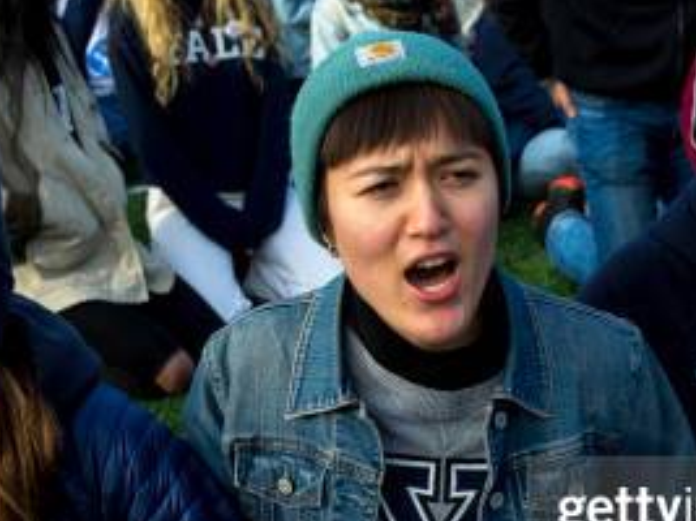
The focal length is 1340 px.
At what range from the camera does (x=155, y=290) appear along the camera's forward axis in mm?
4998

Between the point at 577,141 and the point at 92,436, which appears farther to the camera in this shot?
the point at 577,141

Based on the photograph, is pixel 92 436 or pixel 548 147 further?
pixel 548 147

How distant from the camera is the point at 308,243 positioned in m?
5.27

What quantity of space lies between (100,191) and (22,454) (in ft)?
8.75

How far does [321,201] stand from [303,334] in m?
0.22

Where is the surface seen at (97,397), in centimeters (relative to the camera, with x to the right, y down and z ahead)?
(-43, 23, 228)

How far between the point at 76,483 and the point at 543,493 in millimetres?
765

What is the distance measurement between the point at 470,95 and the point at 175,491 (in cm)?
79

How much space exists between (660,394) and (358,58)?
76 cm

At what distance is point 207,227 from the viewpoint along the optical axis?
518 cm

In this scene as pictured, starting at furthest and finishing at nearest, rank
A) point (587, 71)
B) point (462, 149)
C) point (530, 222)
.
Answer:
point (530, 222) → point (587, 71) → point (462, 149)

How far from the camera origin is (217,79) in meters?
5.16

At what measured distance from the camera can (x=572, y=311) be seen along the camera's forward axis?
88.7 inches

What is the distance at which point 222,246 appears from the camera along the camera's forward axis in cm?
522

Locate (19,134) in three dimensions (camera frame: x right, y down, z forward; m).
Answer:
(-1.09, -0.42, 4.51)

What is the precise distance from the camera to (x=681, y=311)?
2490 millimetres

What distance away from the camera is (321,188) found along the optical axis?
7.14 feet

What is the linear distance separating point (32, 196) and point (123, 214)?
1.41 feet

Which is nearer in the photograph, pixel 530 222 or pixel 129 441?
pixel 129 441

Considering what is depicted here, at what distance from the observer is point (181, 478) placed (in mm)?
2175

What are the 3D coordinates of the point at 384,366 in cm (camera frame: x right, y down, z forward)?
(6, 17, 215)

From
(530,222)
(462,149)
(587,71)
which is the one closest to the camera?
(462,149)
